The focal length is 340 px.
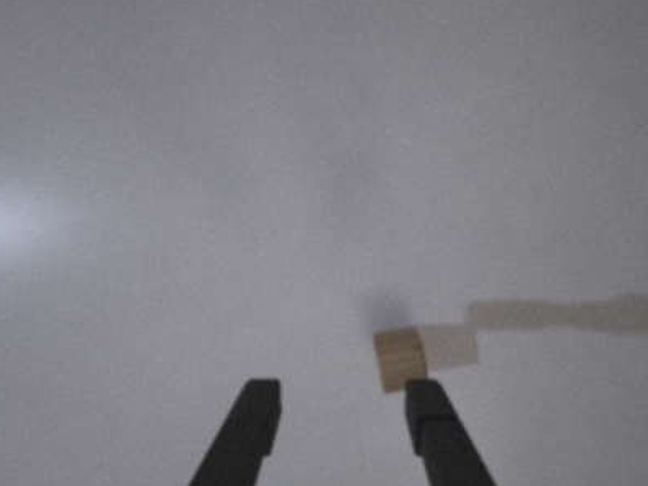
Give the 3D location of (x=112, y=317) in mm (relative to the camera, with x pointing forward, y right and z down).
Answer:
(165, -99, 35)

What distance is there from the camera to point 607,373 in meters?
0.152

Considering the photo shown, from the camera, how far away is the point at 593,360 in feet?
0.496

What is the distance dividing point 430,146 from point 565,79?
6.1 cm

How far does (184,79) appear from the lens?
145 mm

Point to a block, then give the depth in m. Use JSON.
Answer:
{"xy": [399, 358], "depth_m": 0.137}

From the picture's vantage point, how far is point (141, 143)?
151mm

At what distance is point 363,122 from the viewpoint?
14.2 centimetres

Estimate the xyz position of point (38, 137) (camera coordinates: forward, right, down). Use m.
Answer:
(0.154, -0.122, -0.045)

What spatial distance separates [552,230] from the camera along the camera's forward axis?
5.62 inches

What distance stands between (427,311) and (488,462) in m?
0.087

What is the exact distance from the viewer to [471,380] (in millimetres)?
157

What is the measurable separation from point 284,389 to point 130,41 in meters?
0.167

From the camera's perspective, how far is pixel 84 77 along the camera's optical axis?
14.8 cm

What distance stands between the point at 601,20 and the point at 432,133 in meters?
0.079
